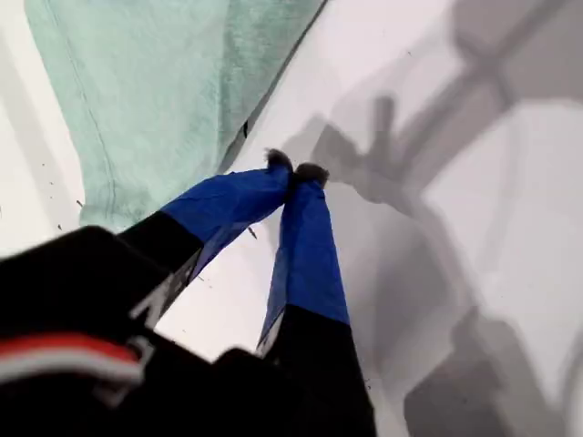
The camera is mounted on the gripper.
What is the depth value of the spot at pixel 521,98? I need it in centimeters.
13.9 cm.

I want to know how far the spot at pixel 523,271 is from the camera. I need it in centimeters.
15.2 cm.

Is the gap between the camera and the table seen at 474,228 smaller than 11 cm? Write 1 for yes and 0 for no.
0

